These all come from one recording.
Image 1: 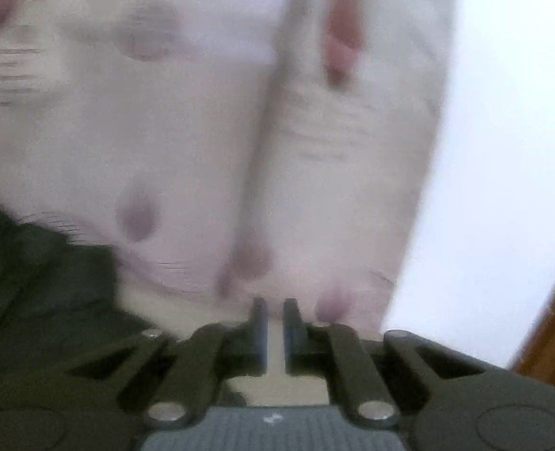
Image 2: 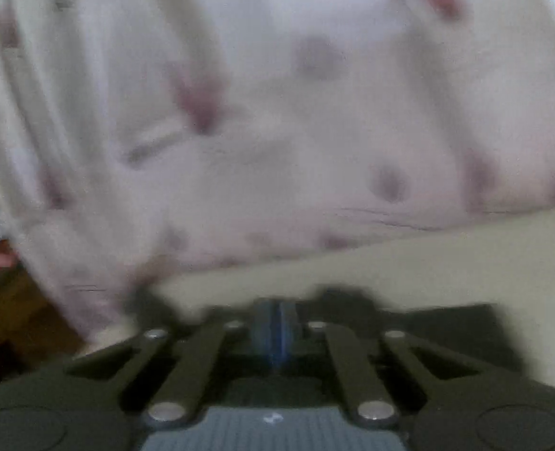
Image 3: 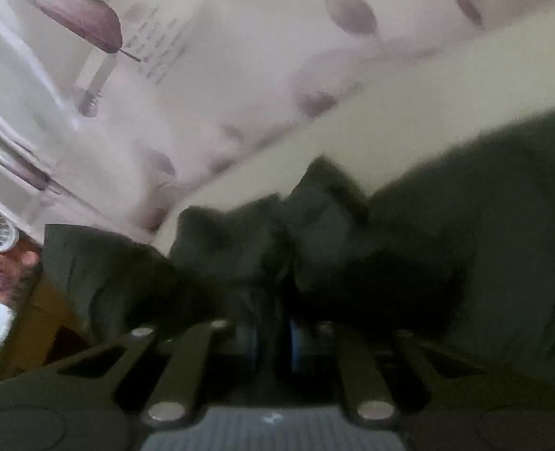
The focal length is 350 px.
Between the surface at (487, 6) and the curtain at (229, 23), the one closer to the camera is the surface at (487, 6).
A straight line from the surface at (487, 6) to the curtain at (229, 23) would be 337 mm long.
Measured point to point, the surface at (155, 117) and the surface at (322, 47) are 354 mm apart.
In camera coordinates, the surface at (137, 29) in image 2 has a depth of 584 mm.
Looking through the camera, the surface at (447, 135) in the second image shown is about 491 mm away.
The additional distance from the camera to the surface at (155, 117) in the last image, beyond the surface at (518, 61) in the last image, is 356 mm.
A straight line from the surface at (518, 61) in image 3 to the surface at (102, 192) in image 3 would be 816 mm long.
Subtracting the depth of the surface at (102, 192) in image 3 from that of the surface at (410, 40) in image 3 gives -362 mm.
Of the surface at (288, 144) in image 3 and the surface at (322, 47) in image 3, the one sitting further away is the surface at (288, 144) in image 3.
